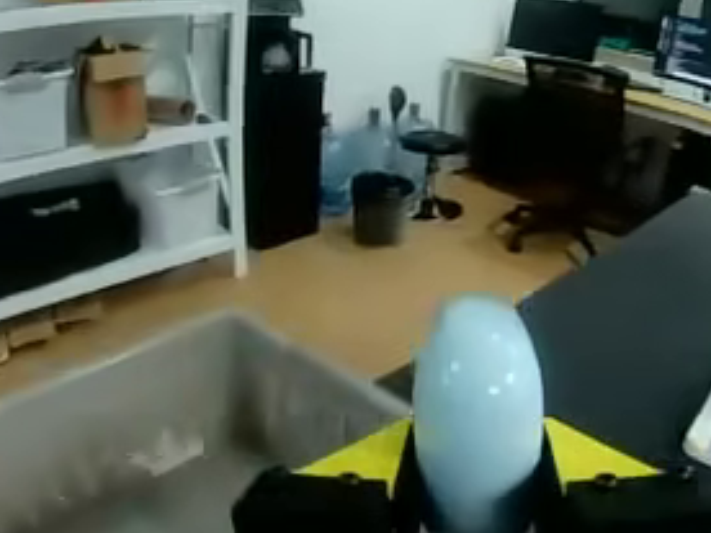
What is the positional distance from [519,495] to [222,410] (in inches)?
9.01

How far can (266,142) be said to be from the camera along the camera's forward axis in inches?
81.16

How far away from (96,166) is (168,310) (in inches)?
24.85

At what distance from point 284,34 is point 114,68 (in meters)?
0.819

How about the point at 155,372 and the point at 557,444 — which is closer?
the point at 557,444

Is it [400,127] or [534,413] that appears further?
[400,127]

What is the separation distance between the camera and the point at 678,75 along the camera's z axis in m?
2.177

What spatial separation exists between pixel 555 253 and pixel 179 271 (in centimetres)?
160.6

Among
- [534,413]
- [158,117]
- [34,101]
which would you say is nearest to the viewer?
[534,413]

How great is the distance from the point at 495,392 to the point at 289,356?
174mm

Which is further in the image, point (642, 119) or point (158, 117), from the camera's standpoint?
point (642, 119)

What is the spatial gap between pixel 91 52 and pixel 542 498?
166.7cm

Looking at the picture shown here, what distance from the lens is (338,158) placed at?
7.997ft

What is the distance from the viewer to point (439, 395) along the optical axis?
10.5 cm

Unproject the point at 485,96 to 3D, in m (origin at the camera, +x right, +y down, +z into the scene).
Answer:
(0.759, -1.019, 3.066)

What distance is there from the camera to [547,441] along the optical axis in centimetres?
10.9

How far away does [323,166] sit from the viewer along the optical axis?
241.9 cm

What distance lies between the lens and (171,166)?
197.5cm

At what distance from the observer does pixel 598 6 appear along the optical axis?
2.446m

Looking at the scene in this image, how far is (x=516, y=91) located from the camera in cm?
291.3

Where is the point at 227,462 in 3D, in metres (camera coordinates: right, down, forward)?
(-0.078, 0.113, 0.297)

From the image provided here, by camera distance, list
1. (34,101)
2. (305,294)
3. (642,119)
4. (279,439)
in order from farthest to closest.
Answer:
(642,119), (305,294), (34,101), (279,439)

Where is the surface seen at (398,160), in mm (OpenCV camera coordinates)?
(200, -508, 2583)
